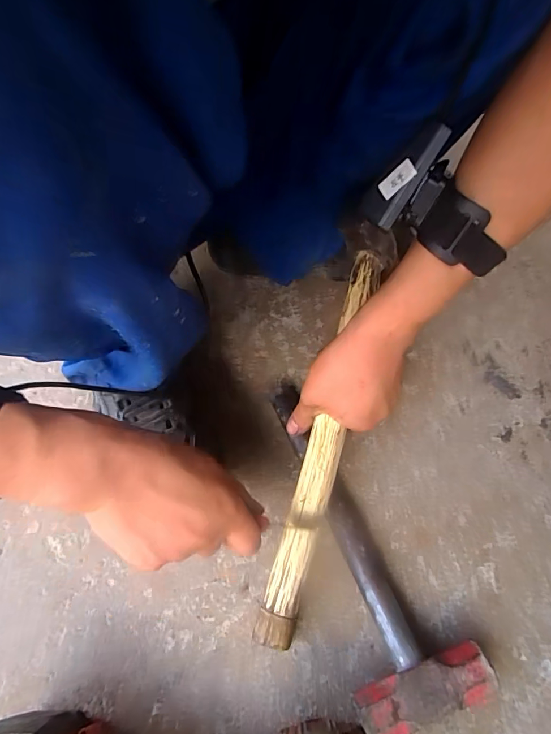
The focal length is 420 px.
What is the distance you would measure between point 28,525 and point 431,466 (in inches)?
16.13

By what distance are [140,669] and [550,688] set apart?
1.113 ft

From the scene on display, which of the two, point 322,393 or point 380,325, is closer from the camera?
point 380,325

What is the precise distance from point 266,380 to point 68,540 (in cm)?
26.2

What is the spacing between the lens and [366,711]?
27.3 cm

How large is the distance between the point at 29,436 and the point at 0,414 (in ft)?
0.064

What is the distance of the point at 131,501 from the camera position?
26.1 centimetres

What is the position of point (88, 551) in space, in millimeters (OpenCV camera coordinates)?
(-180, 182, 390)

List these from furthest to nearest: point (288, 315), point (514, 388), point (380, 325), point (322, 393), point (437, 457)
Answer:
1. point (288, 315)
2. point (514, 388)
3. point (437, 457)
4. point (322, 393)
5. point (380, 325)

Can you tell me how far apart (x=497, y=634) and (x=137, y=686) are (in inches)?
12.10

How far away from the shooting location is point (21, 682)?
0.329 meters

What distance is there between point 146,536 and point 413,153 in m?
0.301

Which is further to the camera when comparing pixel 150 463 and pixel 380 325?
pixel 380 325

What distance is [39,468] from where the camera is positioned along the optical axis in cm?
24.2

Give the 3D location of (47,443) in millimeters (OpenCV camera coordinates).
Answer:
(-131, 47, 244)

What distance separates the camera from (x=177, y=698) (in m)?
0.313

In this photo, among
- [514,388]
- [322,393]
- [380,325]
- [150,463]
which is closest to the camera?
[150,463]

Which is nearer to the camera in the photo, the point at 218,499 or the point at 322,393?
the point at 218,499

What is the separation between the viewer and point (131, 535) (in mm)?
263

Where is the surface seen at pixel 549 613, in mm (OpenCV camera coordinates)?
(238, 216, 329)

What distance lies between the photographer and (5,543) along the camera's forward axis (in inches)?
15.76

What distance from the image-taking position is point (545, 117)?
0.239 meters

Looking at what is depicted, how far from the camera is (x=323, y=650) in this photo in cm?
32.6
